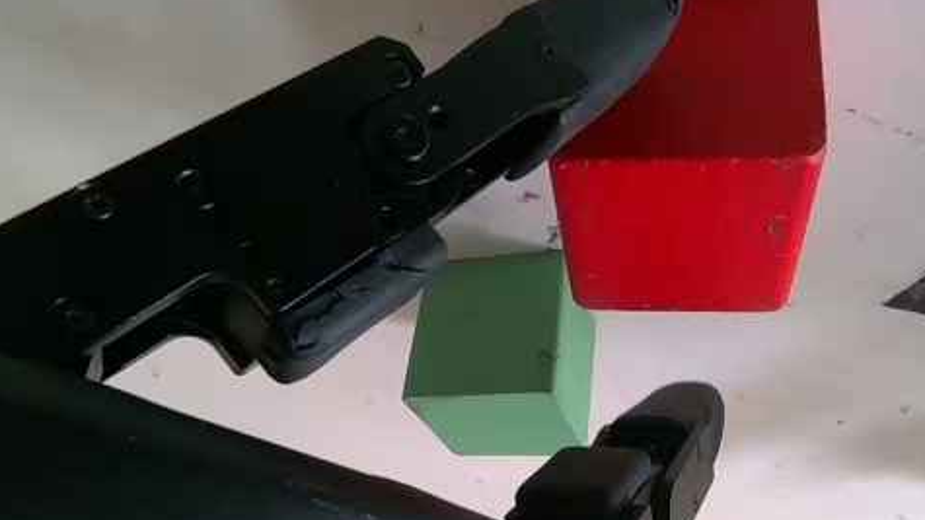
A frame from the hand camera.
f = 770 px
- I want the one farther from the camera, the green block near [495, 347] or the red block near [700, 154].
- The green block
- Does the green block near [495, 347] have a width larger than 2.9 cm? True or false?
- True
- The red block near [700, 154] to the green block near [495, 347], how far? Use cm.
- 10.3 cm
